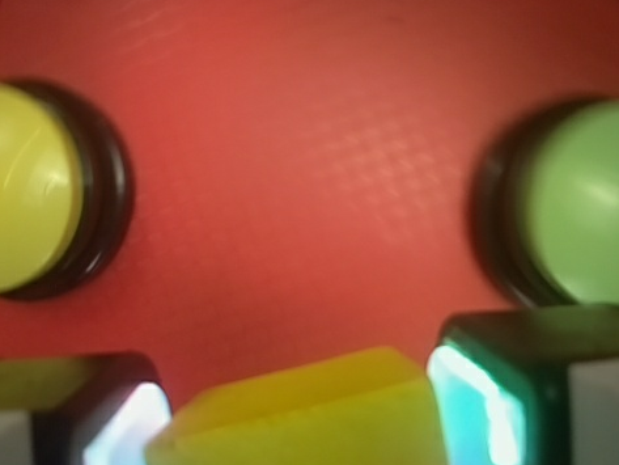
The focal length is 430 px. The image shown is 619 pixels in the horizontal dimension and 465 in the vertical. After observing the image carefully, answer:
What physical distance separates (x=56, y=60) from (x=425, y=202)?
0.534ft

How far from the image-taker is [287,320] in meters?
0.177

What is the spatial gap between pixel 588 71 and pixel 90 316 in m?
0.232

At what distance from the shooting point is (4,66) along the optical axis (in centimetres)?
16.9

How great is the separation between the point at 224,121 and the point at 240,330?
86 mm

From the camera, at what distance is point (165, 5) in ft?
0.556

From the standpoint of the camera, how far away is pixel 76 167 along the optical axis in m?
0.147

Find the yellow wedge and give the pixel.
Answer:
[308, 459]

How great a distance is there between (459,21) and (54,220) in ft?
0.567

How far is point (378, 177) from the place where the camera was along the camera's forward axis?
0.175m

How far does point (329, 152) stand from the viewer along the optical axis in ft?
0.571

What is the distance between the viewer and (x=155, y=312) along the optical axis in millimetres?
176

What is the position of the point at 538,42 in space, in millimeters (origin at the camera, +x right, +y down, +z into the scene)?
(95, -78, 174)

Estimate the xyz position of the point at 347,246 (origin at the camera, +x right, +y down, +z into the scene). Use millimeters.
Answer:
(15, 6, 176)

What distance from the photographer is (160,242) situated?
175mm
